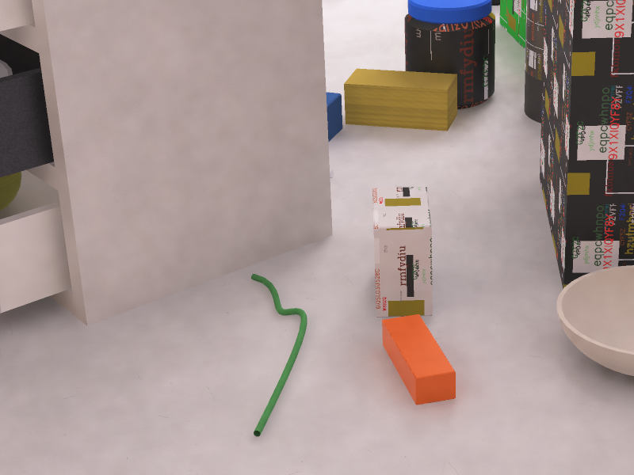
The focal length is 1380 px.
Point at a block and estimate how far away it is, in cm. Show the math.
Pixel: (401, 99)
Endpoints: (345, 96), (456, 102)
Span in pixels = √((456 - 345)² + (102 - 96)²) = 111 px
Real span ≈ 9.9 cm
Depth = focal length · real span / span in pixels = 1380 · 9.9 / 111 = 123.1 cm
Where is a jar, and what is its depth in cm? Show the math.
Pixel: (453, 44)
Endpoints: (405, 54), (494, 54)
Span in pixels = 494 - 405 = 89 px
Real span ≈ 8.1 cm
Depth = focal length · real span / span in pixels = 1380 · 8.1 / 89 = 125.6 cm
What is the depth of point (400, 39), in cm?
145.3
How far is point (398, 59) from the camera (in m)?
1.40
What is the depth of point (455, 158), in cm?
115.7
